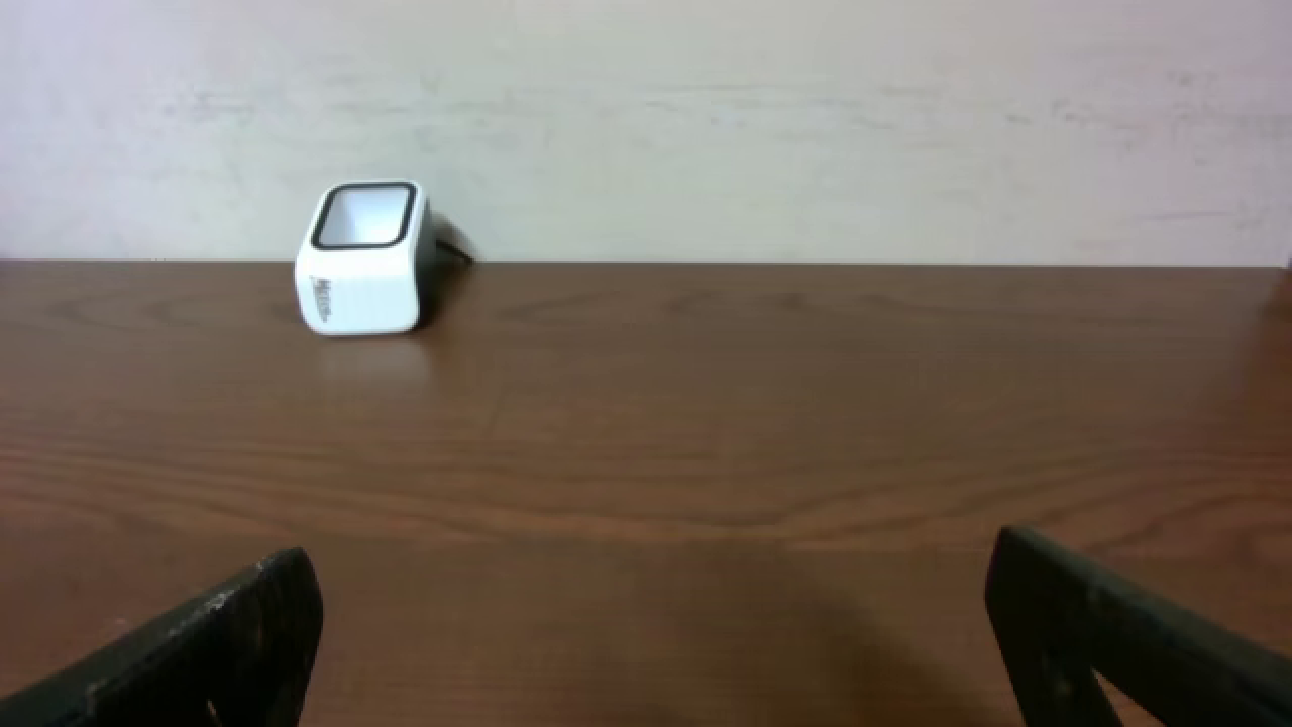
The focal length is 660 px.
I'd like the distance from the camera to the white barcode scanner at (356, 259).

Approximately 46.4 centimetres

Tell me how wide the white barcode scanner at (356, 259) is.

Approximately 8.6 centimetres

